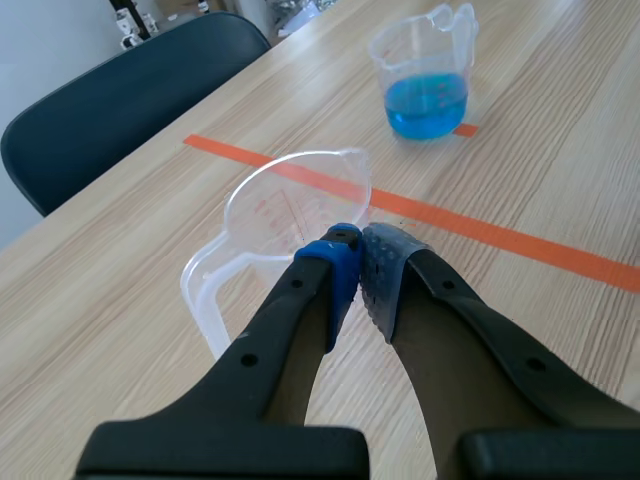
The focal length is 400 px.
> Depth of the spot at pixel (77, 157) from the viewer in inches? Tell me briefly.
Roughly 21.2 inches from the viewpoint.
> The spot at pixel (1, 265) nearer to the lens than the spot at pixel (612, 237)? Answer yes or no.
No
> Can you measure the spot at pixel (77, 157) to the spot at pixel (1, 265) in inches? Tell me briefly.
~7.2 inches
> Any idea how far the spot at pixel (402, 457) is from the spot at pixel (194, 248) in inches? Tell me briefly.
Around 9.8 inches, point to point.
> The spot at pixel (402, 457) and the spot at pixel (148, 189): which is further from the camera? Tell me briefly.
the spot at pixel (148, 189)
